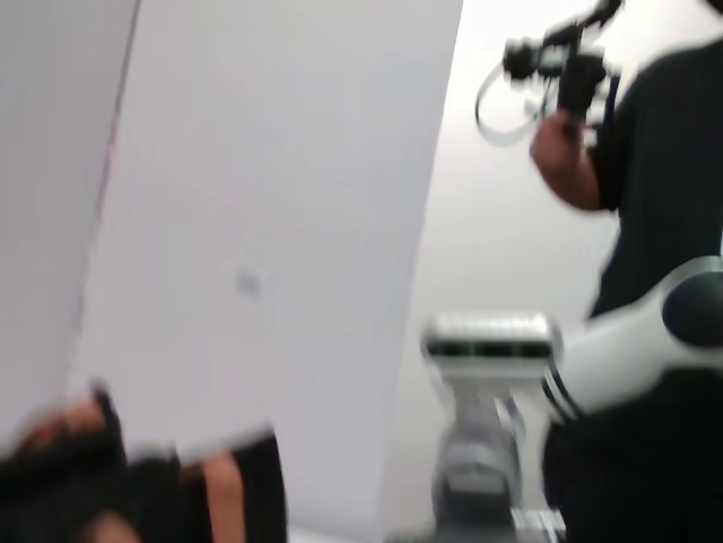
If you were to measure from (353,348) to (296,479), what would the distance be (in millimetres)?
177

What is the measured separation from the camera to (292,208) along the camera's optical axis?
34.51 inches

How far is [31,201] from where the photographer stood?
2.402 ft

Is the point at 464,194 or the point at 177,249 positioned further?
the point at 464,194

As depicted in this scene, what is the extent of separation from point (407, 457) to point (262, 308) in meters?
1.11

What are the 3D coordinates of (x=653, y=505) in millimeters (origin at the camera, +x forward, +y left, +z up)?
(778, -335, -258)

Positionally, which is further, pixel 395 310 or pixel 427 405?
pixel 427 405

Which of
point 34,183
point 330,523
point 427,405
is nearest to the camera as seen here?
point 34,183

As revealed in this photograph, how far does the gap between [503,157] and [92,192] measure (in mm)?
1278

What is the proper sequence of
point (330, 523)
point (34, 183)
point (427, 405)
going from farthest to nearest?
point (427, 405) > point (330, 523) > point (34, 183)

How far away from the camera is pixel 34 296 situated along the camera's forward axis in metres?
0.77

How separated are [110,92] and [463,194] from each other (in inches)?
46.98

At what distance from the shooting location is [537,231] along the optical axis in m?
1.88

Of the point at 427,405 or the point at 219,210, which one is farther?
the point at 427,405

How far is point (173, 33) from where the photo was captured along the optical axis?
0.88 metres

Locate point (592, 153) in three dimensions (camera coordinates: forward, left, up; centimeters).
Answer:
(94.3, -32.4, 16.5)

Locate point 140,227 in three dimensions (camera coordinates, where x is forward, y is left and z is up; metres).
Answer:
(0.884, 0.273, 0.060)

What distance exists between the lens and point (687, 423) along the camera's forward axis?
74.6 centimetres

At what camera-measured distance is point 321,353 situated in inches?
34.41

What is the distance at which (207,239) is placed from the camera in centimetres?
88.1

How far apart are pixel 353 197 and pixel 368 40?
0.648 ft

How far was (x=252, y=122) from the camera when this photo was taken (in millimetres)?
876

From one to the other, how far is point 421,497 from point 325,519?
1052 mm
